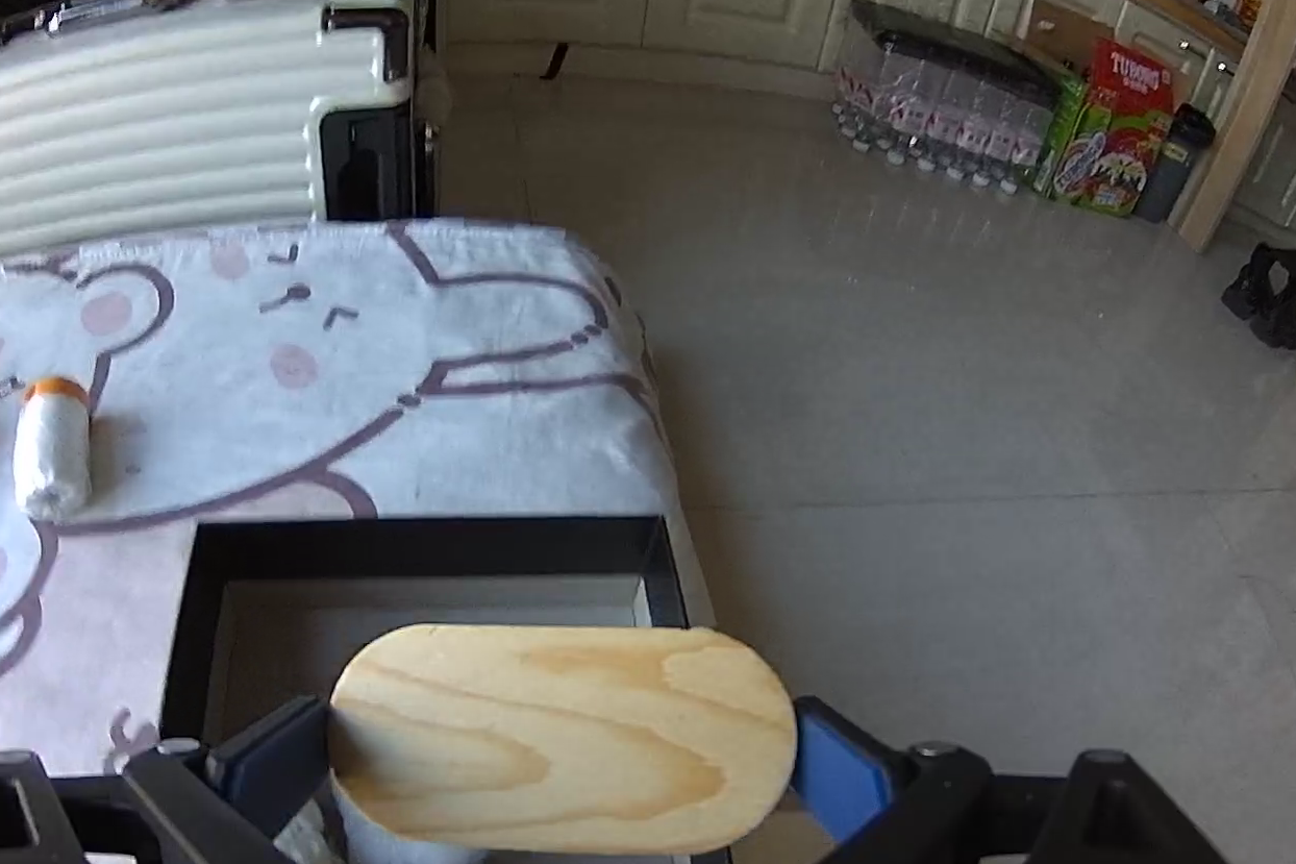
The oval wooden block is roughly 4.0 centimetres across.
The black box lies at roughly 32.1 centimetres from the camera.
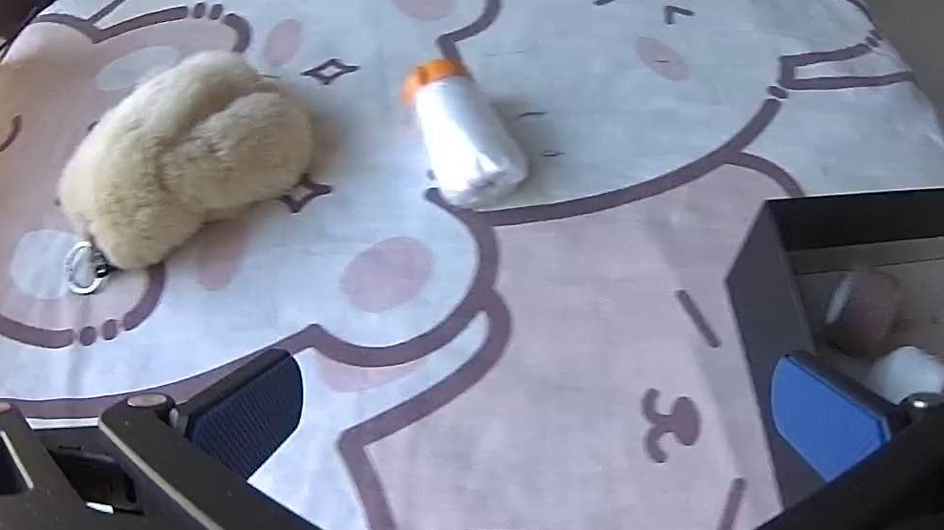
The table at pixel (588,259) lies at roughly 36.8 centimetres from the camera.
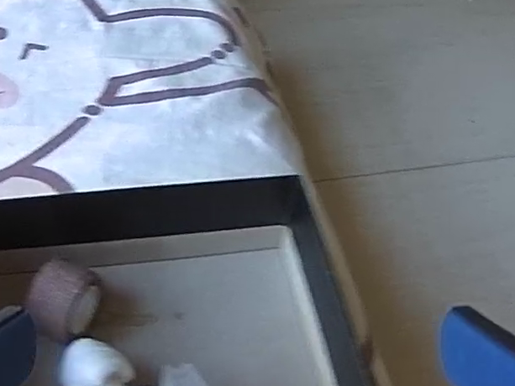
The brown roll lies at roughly 31.0 centimetres from the camera.
